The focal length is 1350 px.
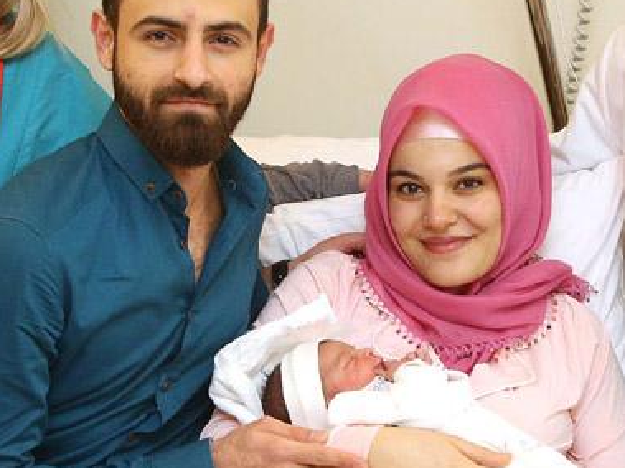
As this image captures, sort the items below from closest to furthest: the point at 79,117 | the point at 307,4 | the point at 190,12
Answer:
the point at 190,12, the point at 79,117, the point at 307,4

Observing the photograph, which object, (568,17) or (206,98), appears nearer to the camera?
(206,98)

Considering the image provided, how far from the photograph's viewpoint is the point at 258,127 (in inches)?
118

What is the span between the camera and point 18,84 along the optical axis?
2.06 m

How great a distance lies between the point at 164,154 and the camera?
1.74 m

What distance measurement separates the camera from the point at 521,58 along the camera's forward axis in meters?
2.91

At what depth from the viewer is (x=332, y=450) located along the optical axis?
1677mm

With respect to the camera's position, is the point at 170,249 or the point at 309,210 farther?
the point at 309,210

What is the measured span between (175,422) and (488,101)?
2.06ft

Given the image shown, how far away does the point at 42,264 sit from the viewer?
1.64 m

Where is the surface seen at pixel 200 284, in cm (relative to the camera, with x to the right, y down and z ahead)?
(-15, 7, 180)

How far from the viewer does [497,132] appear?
75.2 inches

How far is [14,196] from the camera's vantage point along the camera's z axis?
1.69 meters

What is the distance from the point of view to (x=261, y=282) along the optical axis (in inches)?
79.0

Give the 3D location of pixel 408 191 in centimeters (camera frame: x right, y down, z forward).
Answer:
(14, -6, 195)

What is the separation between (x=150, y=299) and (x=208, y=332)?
11cm

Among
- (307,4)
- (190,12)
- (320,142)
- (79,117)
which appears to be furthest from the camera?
(307,4)

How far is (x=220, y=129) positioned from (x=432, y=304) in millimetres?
418

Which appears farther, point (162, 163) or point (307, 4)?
point (307, 4)

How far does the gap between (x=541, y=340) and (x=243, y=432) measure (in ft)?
1.56

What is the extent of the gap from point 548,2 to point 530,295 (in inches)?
44.0

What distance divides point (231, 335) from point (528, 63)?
1320 mm

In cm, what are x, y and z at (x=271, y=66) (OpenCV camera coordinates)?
(-9, -37, 295)
